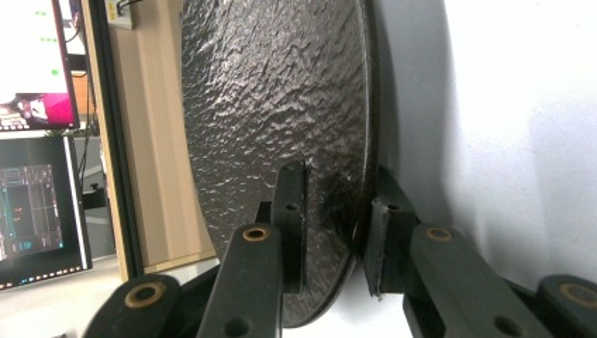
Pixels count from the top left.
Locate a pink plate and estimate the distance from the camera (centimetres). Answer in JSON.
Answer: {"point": null, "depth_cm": null}
